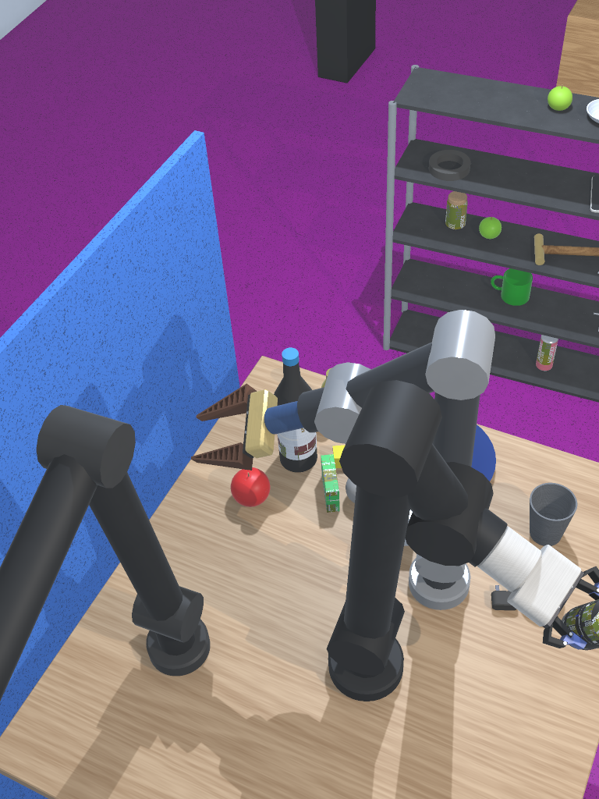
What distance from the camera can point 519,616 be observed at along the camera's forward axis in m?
1.711

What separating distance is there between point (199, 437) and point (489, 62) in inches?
117.52

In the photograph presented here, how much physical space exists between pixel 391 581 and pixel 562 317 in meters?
1.810

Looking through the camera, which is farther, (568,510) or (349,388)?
(568,510)

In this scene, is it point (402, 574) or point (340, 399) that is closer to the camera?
point (340, 399)

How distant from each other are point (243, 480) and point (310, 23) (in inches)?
138.44

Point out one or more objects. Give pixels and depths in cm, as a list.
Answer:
- plug (501, 600): 171.0 cm
- box (330, 483): 183.9 cm

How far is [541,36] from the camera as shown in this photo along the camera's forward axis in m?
4.566

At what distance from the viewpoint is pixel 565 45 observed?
4067 mm

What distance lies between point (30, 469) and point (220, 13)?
3850 mm

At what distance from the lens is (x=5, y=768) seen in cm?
157.7

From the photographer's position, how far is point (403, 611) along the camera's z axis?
5.176 ft

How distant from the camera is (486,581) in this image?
5.774 ft

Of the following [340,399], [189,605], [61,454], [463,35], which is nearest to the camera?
[61,454]

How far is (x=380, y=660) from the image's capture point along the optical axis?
150.7 cm

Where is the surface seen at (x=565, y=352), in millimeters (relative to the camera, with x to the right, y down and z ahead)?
(875, -155, 3204)

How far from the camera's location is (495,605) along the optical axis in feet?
5.600

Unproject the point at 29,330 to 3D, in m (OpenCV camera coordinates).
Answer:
(-0.410, -0.105, 1.481)
